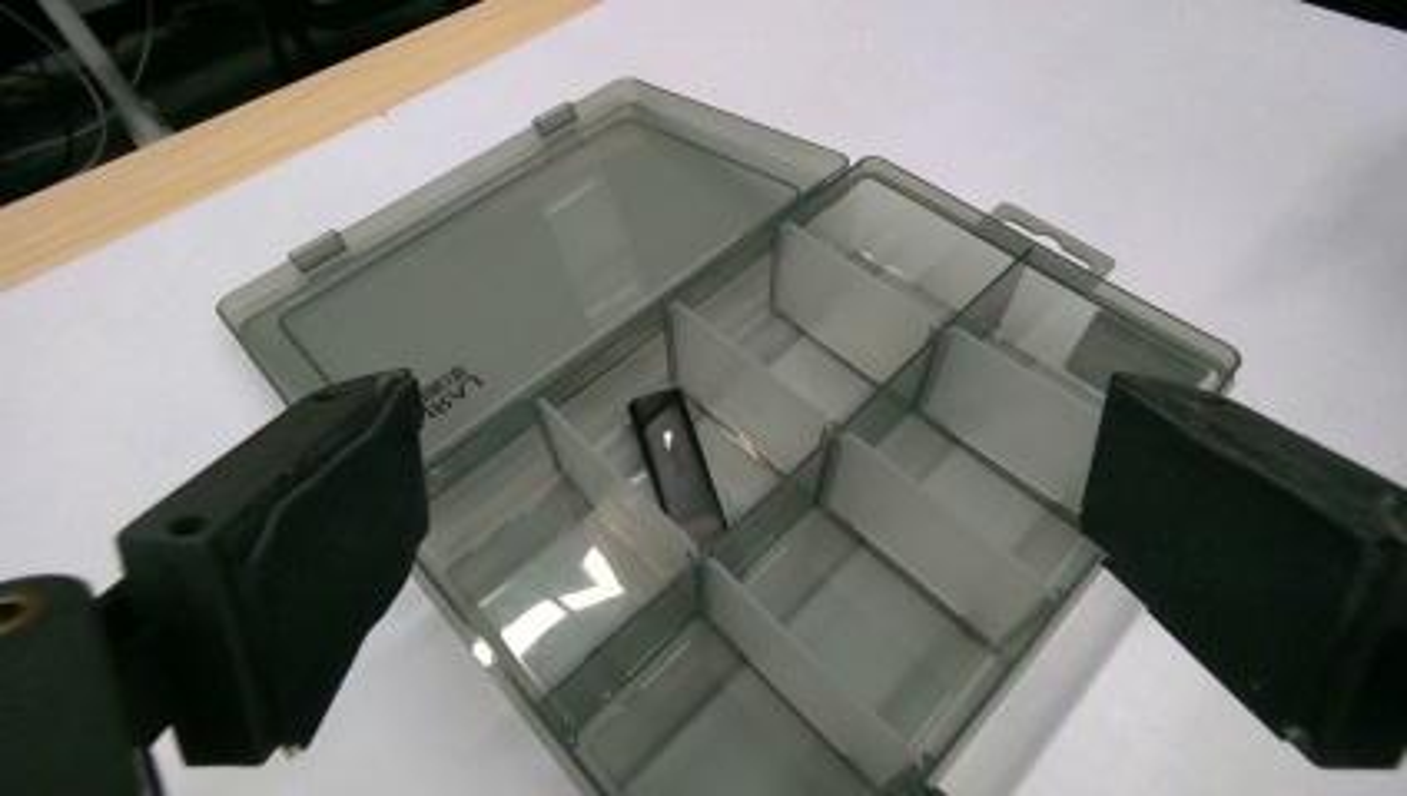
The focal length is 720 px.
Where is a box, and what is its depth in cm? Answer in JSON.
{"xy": [851, 651], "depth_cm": 19.2}
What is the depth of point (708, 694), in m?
0.187
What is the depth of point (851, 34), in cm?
37.1
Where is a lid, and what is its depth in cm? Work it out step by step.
Position in the image: (476, 283)
Opposite edges: (294, 400), (725, 113)
Apparent size = sqrt((725 - 294)^2 + (400 - 113)^2) = 518 px
Actual size: about 19.8 cm
Depth = focal length * actual size / apparent size = 720 * 19.8 / 518 = 27.5 cm
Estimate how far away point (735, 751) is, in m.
0.179
